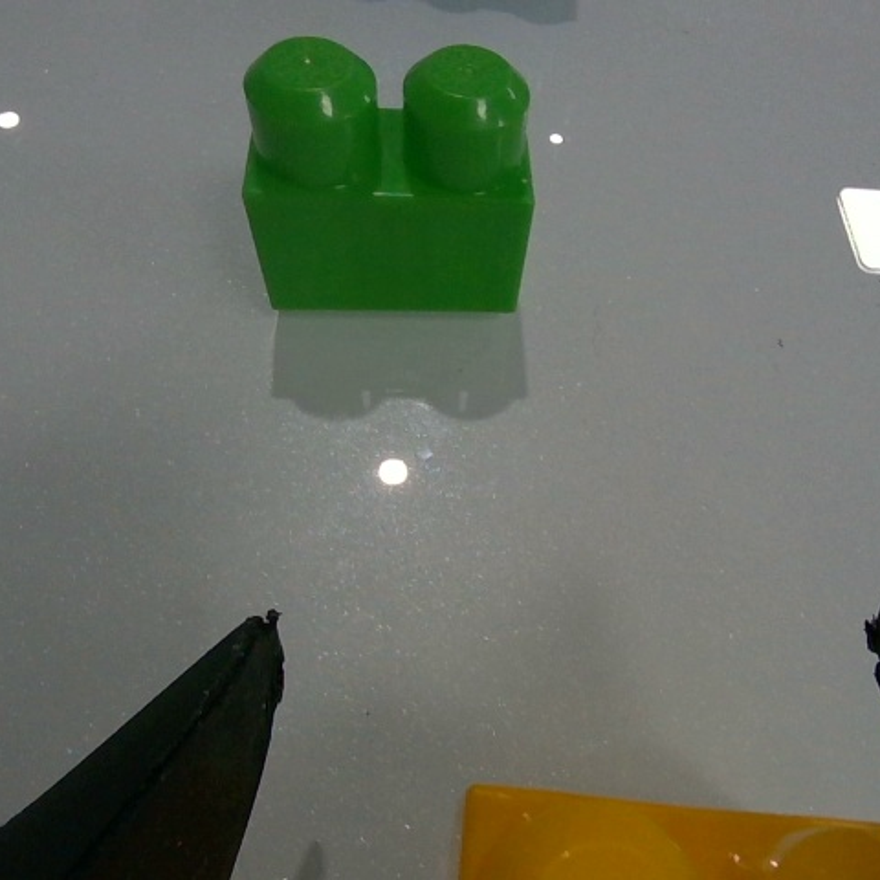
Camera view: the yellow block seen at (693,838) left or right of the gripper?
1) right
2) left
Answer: 1)
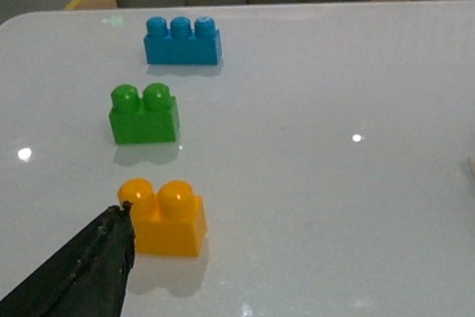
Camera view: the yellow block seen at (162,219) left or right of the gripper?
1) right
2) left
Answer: 2)
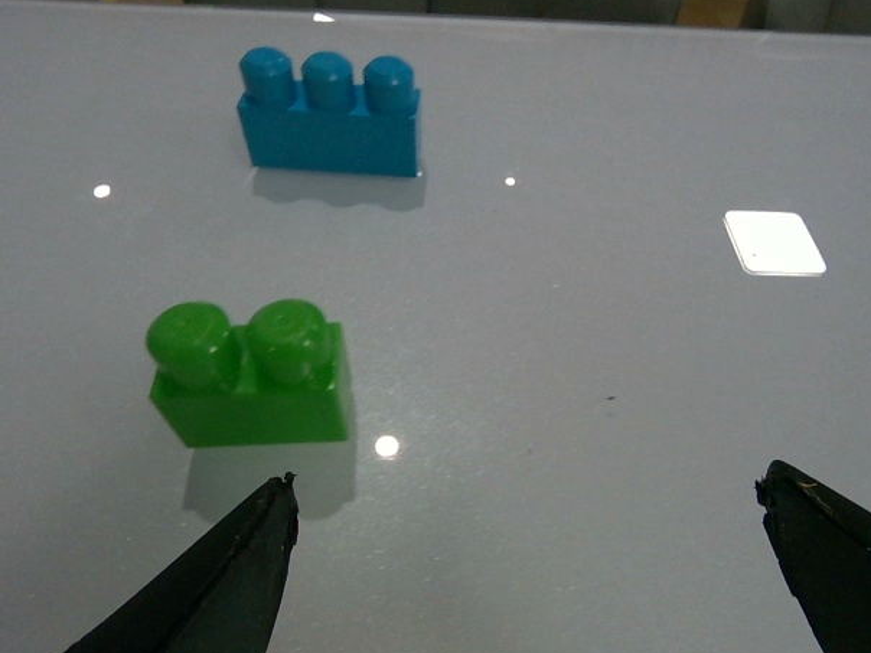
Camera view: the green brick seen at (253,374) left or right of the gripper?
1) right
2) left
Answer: 2)
